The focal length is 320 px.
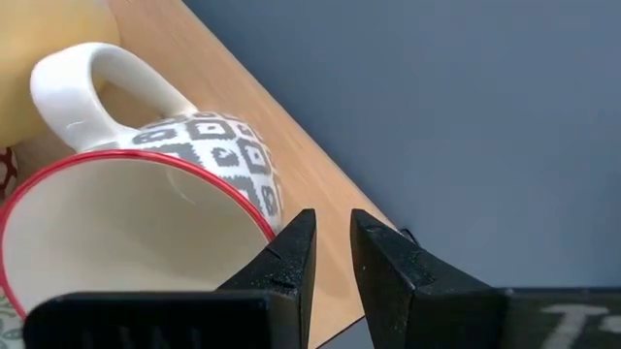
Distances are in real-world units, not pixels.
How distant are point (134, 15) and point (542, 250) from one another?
0.377 meters

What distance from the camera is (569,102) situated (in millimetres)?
244

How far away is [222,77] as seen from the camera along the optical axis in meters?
0.190

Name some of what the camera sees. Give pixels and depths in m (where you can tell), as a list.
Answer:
- checked mug (262,194): 0.118 m
- white handle (87,72)

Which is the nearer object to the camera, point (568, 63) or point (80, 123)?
point (80, 123)

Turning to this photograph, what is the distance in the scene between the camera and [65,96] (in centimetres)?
9.7

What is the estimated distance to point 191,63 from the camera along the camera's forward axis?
0.185m

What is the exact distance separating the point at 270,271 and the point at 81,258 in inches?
3.78

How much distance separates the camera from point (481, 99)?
241mm

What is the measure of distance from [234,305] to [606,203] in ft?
1.208

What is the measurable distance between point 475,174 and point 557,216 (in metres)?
0.094

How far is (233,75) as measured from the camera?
19.0 cm

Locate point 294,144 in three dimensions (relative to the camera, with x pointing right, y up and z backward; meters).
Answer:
(-0.009, 0.020, -0.207)

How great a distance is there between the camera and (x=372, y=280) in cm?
8.4

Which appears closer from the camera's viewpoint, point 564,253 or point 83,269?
point 83,269

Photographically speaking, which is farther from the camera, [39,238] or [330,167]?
[330,167]

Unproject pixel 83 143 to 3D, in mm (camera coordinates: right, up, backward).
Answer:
(-75, 10, -104)

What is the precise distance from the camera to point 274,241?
79mm
